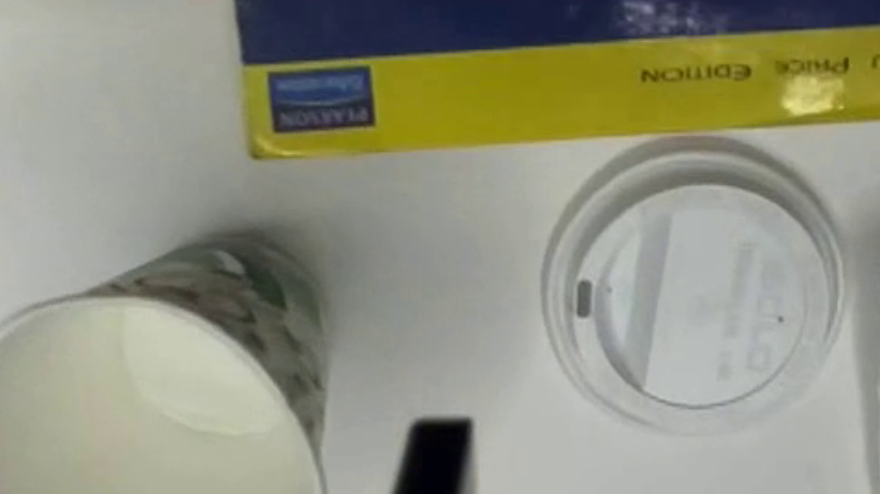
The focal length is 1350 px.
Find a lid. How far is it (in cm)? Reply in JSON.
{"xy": [695, 292], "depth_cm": 39.9}
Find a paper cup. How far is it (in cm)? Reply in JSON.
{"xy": [133, 421], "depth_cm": 37.7}
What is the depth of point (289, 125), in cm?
33.8
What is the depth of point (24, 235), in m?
0.390
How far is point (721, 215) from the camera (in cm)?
39.2
